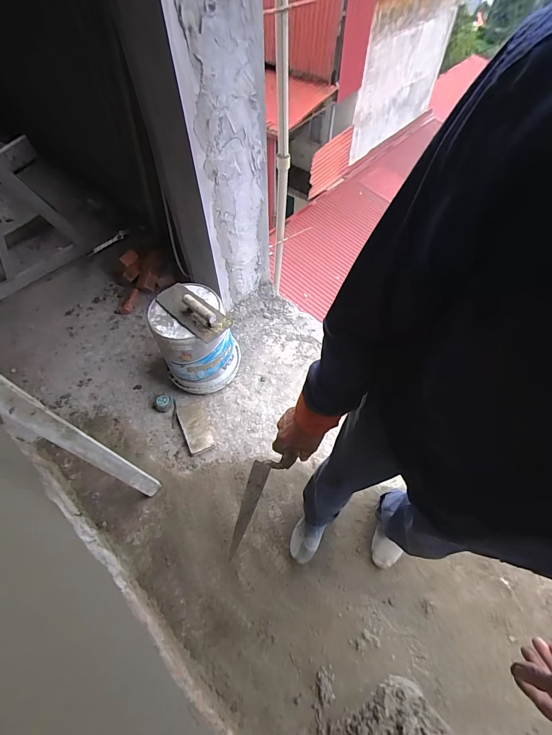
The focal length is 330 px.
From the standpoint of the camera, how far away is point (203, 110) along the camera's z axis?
3.099ft

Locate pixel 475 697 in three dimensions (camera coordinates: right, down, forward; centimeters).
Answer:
(54.6, 90.3, 90.6)

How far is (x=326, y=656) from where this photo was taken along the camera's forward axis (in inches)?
37.88

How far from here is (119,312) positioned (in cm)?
163.0

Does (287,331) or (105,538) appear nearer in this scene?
(105,538)

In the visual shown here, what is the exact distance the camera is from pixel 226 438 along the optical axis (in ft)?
4.25

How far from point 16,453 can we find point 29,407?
495 mm

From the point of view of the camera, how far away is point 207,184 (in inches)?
43.52

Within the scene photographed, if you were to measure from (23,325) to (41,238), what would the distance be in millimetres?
690

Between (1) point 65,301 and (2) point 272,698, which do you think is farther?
(1) point 65,301

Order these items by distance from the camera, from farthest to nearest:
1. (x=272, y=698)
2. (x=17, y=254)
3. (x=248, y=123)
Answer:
1. (x=17, y=254)
2. (x=248, y=123)
3. (x=272, y=698)

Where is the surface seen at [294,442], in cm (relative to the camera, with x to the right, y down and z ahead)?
(3.3, 13.2, 58.3)

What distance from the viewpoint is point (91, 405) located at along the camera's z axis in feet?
4.54

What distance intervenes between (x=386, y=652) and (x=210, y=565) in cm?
57.4

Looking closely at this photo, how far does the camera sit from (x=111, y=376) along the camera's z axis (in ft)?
4.79

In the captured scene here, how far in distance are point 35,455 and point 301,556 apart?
95.2cm

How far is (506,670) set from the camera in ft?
3.05

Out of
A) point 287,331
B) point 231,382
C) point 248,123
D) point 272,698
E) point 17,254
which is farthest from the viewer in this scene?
point 17,254

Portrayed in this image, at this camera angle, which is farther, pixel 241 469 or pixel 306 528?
pixel 241 469

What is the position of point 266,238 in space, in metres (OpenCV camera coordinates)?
(-0.043, -0.591, 1.521)

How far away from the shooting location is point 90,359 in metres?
1.50

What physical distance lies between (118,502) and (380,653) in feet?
3.18

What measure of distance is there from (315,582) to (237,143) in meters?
1.44
